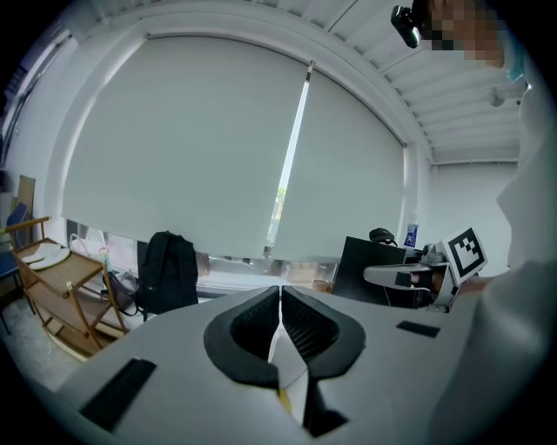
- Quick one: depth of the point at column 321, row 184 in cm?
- Approximately 93.8 centimetres.
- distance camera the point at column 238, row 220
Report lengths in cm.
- Approximately 80.3 centimetres.
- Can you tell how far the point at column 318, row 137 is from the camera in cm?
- Approximately 89.3 centimetres.
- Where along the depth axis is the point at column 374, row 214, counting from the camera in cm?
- Approximately 119.3 centimetres.
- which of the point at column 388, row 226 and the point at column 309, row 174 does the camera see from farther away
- The point at column 388, row 226.
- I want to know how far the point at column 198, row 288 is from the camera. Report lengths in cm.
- Approximately 83.0 centimetres.
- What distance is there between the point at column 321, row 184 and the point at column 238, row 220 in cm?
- Approximately 64.4 centimetres.
